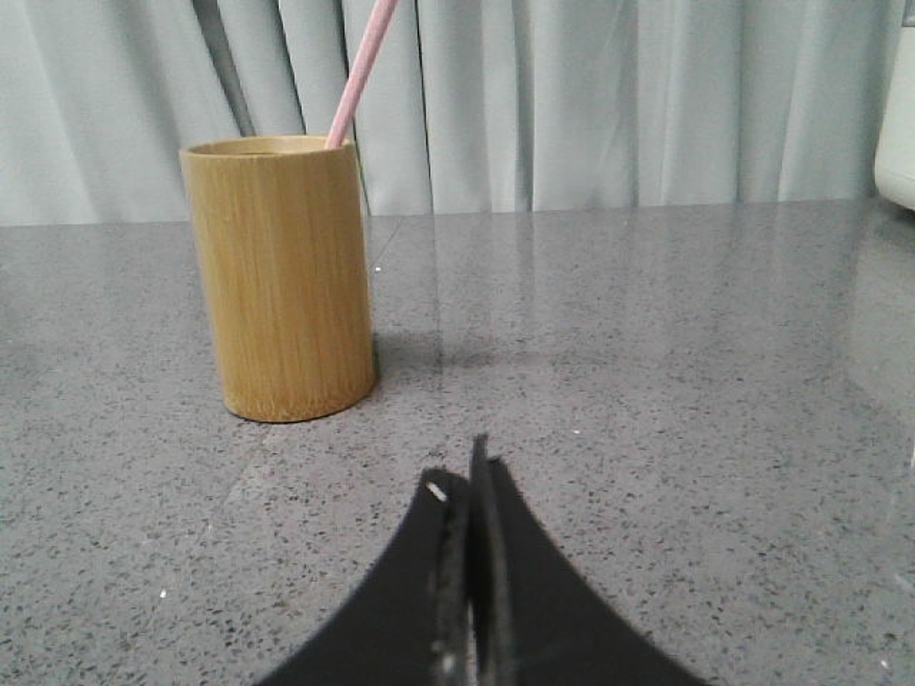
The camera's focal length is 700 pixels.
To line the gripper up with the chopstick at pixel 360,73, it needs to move 4.5 cm left.
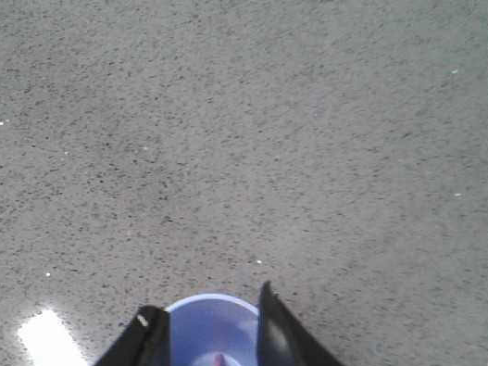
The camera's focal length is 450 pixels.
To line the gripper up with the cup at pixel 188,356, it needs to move 1.4 cm left.
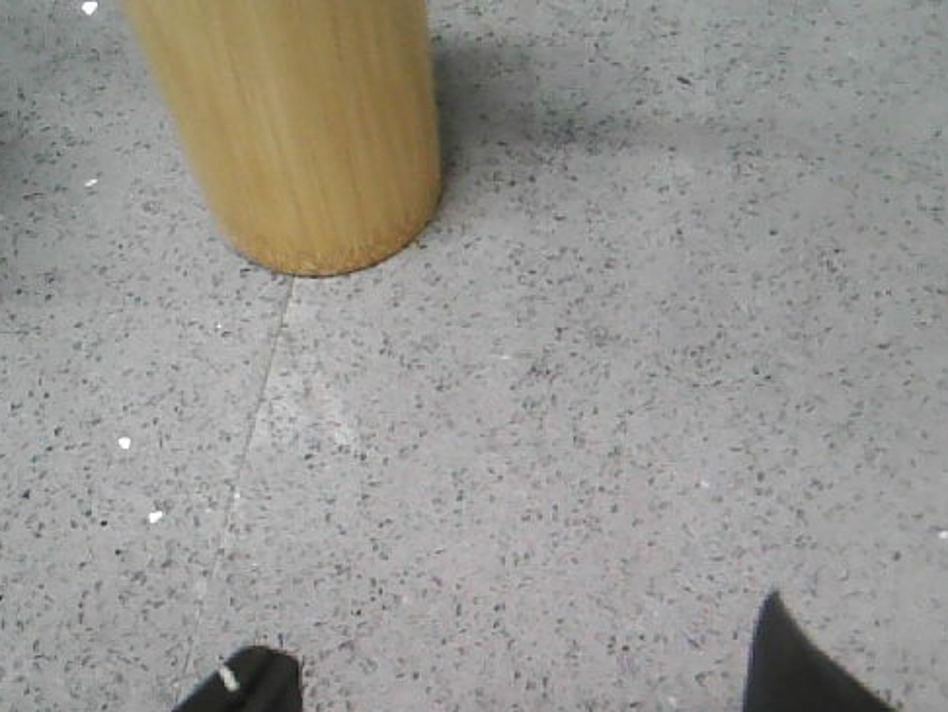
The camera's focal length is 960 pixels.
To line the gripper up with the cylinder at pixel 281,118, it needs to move 6.3 cm left.
